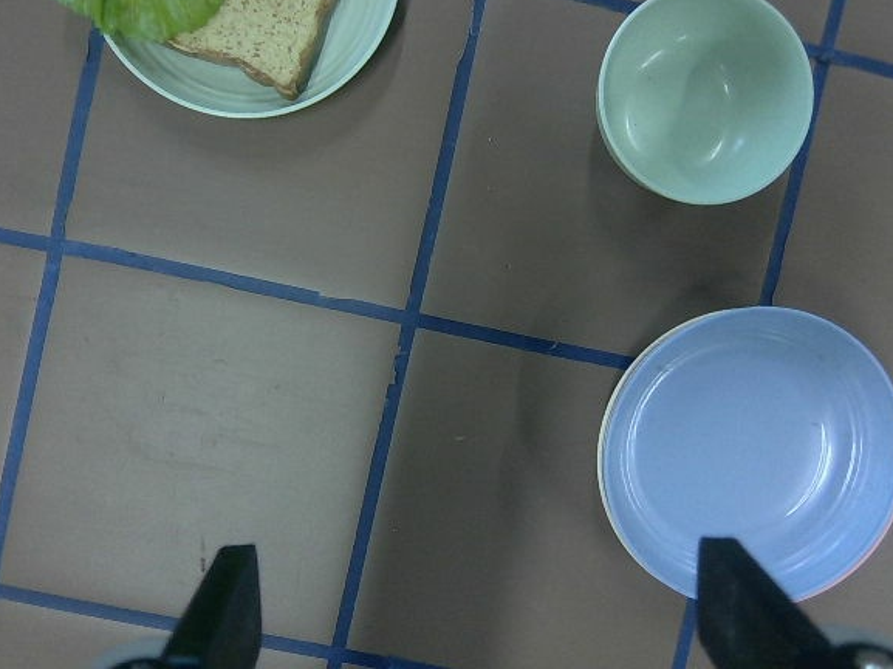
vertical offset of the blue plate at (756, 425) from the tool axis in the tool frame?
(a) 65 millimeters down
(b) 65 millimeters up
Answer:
(a) 65 millimeters down
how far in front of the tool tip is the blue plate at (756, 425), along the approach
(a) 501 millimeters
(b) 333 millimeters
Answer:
(b) 333 millimeters
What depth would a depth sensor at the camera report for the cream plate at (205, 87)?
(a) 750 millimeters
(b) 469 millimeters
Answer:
(b) 469 millimeters
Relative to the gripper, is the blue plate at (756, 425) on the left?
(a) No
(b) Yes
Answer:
(a) No
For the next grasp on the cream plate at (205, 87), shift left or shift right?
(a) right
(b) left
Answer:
(b) left
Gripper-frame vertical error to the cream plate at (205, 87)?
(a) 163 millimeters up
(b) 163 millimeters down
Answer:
(a) 163 millimeters up
